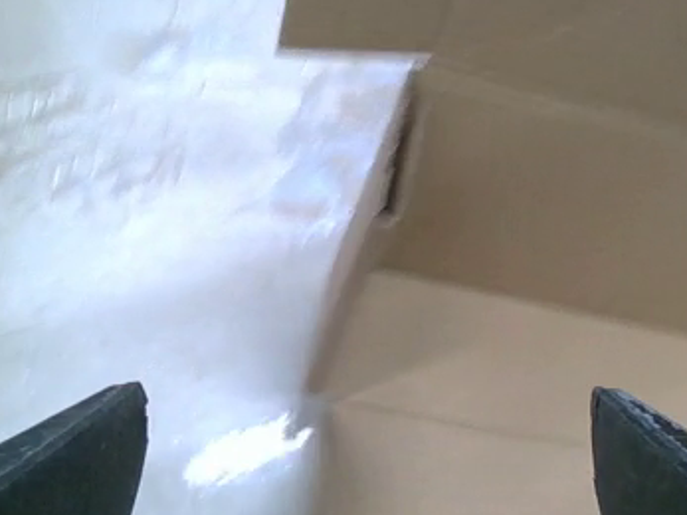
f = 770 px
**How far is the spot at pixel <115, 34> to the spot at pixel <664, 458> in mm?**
281

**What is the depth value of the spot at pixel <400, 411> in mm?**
274

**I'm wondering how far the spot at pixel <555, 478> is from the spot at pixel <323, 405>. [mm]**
88

